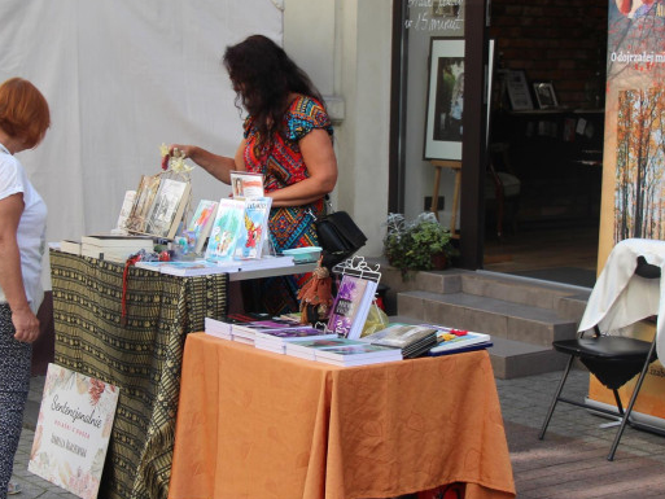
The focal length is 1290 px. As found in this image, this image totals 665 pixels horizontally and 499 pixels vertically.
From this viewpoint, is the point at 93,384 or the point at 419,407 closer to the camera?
the point at 419,407

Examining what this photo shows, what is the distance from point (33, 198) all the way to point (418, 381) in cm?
165

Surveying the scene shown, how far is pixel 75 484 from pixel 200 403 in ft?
3.28

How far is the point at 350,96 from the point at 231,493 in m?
5.07

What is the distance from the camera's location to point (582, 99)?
429 inches

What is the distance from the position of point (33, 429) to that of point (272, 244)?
1.79m

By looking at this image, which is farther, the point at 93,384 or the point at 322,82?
the point at 322,82

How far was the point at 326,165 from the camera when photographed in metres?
5.43

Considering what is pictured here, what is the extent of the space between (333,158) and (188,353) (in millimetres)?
1312

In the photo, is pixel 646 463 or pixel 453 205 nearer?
pixel 646 463

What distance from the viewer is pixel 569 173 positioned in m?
10.9

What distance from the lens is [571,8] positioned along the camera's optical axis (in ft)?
34.8

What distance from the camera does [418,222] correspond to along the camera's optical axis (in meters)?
8.91

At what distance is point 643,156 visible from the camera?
20.4 ft

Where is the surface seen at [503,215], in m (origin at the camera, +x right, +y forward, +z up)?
(1.32, 10.10, 0.26)

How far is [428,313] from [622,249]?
2543mm

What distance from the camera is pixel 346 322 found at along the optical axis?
14.6 ft

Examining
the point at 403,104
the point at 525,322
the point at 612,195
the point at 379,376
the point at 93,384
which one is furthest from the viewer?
the point at 403,104

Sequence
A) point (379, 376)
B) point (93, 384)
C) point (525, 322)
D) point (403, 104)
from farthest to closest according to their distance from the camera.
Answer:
point (403, 104) → point (525, 322) → point (93, 384) → point (379, 376)

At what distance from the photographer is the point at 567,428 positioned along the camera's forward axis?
21.2 feet

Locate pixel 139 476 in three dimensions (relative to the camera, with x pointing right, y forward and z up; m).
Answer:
(-0.70, 4.65, -0.83)

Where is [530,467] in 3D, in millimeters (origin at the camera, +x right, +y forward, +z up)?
(878, 5806, -967)

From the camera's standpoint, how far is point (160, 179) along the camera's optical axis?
17.3 feet
